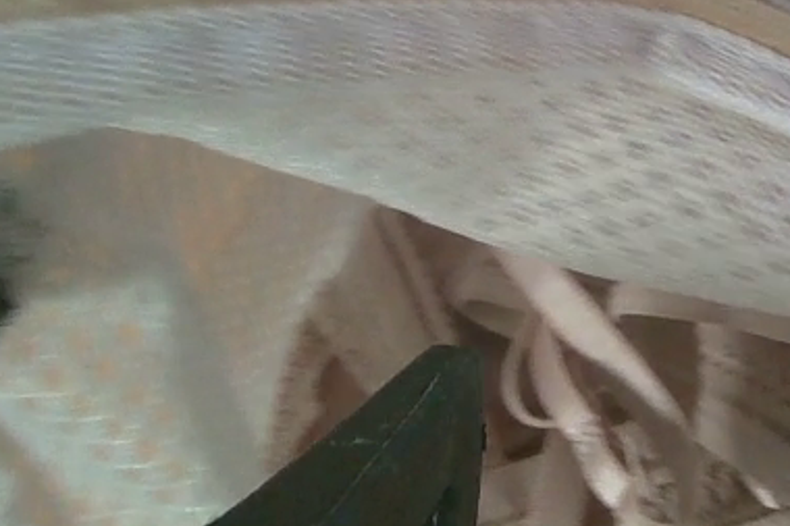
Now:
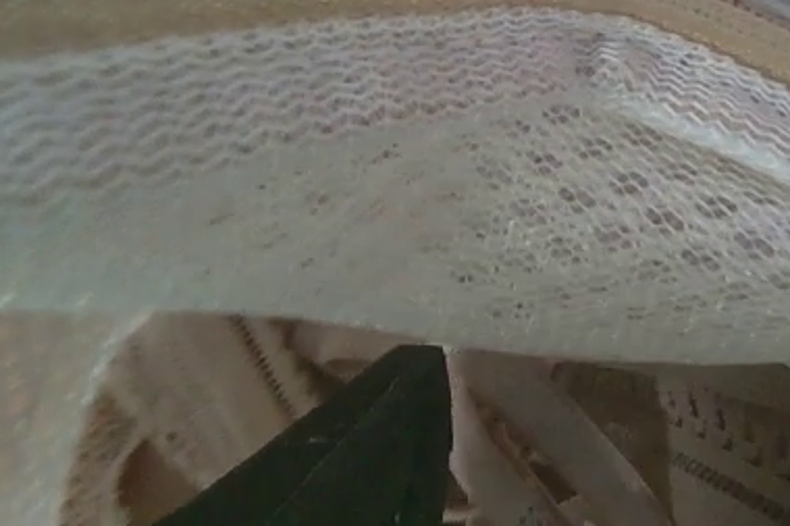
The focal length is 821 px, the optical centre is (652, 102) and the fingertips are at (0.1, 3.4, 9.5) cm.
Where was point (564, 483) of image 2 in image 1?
[620, 408]
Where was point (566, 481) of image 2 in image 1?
[621, 406]
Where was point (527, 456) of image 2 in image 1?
[594, 386]
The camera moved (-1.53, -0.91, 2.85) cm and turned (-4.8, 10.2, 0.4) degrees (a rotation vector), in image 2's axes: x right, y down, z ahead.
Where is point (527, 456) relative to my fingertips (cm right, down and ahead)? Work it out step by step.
Same point in image 1: (594, 386)
Lens distortion: small
Corrected for the turn = (594, 386) rotated by (4.8, -10.2, -0.4) degrees = (449, 319)
Shift in y = 319 - 456 = -137 px
Pixels from centre = 319 - 102 = 217 px
Depth = (focal length × move down - pixels from centre × move ahead) / shift = (821 × (-0.91) - 217 × 2.85) / (-137) = (-747.11 - 618.45) / (-137) = -1365.56 / (-137) = 10.0 cm
Right of the camera = (x - centre x) × depth / focal length = (527 - 652) × 10.0 / 821 = -1.5 cm
Down from the camera = (y - centre y) × depth / focal length = (456 - 102) × 10.0 / 821 = 4.3 cm
Offset = (right, down, depth) - fingertips = (-1.5, 4.3, 10.0) - (0.1, 3.4, 9.5) = (-1.6, 0.9, 0.5) cm
Between the fingers? maybe
